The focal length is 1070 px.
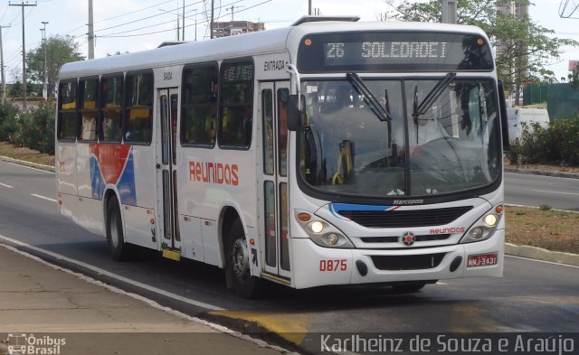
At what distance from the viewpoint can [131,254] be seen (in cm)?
1686

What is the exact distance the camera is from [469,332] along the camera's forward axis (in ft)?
32.0

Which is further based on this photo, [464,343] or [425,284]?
[425,284]

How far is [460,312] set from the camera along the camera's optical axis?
427 inches

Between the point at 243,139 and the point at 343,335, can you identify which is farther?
the point at 243,139

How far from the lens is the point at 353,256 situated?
424 inches

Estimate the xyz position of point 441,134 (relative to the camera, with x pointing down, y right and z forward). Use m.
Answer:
(-0.45, 1.57, 11.12)

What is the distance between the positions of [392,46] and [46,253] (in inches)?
350

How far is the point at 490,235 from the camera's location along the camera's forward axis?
11.3 m

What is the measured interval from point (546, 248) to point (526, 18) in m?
45.8

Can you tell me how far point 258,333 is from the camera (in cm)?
1001

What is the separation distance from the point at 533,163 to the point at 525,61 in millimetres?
20848

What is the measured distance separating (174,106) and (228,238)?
2.51 m

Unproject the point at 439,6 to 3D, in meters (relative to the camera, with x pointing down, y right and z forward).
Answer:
(-8.96, 7.85, 56.34)

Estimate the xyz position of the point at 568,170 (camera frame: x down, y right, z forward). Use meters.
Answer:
(-0.26, 10.14, 39.03)

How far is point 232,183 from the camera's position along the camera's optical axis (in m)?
12.4

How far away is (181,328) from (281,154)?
2114 mm

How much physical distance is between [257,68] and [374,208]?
86.9 inches

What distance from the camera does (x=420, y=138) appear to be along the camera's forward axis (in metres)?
11.0

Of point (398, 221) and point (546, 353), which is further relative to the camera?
point (398, 221)

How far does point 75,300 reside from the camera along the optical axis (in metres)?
12.5
